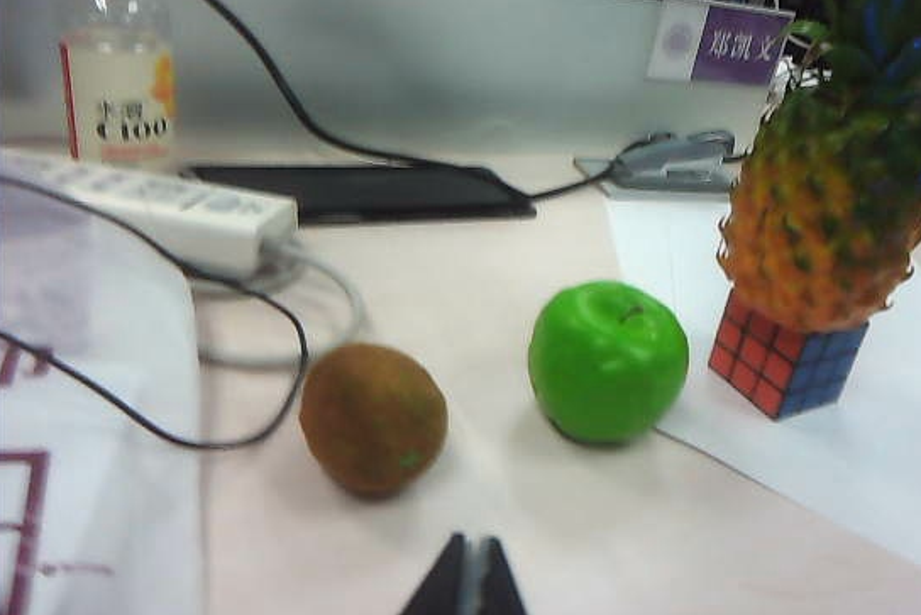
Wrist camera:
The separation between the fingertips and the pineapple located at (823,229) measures 32cm.
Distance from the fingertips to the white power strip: 39cm.
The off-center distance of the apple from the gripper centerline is 3cm right.
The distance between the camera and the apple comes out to 36cm.
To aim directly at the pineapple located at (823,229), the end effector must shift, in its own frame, down.
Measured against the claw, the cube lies right.
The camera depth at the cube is 42cm.
